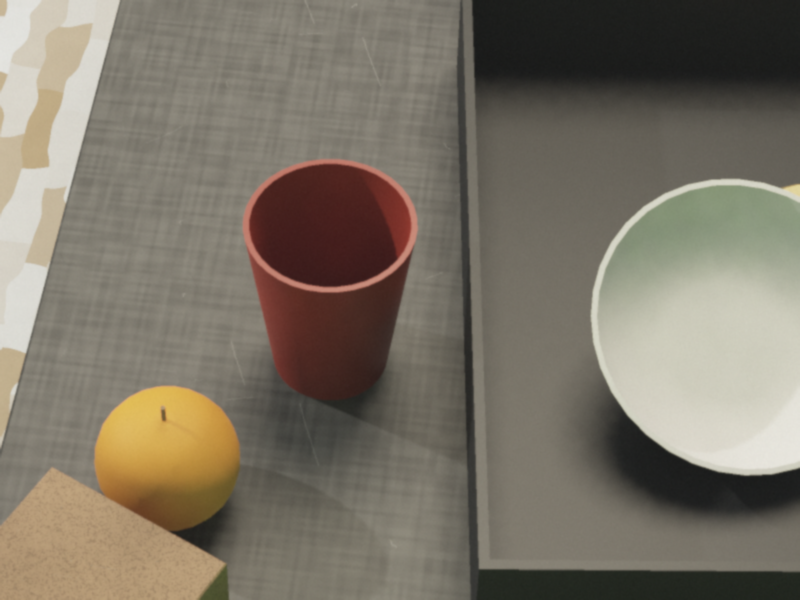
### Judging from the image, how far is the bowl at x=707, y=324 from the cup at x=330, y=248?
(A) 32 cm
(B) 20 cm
B

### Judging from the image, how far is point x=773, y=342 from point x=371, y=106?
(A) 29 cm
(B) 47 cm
A

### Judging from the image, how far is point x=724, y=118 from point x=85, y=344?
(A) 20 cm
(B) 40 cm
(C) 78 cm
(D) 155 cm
B

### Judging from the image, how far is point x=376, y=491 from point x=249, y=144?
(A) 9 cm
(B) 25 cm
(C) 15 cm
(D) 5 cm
B

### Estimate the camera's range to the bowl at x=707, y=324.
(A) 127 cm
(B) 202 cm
A

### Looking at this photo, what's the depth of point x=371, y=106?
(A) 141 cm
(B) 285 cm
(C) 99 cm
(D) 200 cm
A

